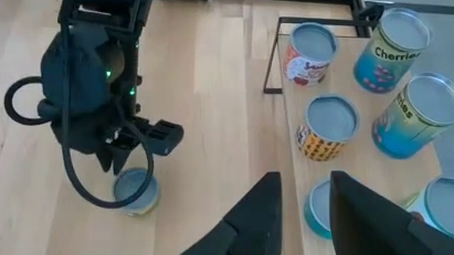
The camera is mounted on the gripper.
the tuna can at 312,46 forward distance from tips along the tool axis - 0.38 metres
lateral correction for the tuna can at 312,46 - 0.05 metres right
